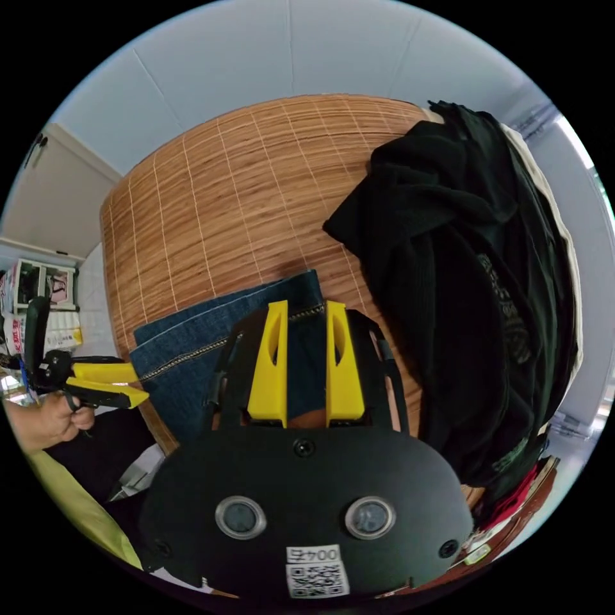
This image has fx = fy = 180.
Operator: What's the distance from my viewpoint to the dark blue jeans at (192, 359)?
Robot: 18.7 cm
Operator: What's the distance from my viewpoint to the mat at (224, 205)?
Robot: 18.3 cm
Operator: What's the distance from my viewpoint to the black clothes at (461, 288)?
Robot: 13.4 cm
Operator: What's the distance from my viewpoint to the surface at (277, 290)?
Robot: 19.1 cm
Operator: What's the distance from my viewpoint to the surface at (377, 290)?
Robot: 18.4 cm
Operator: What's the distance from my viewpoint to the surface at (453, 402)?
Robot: 15.3 cm
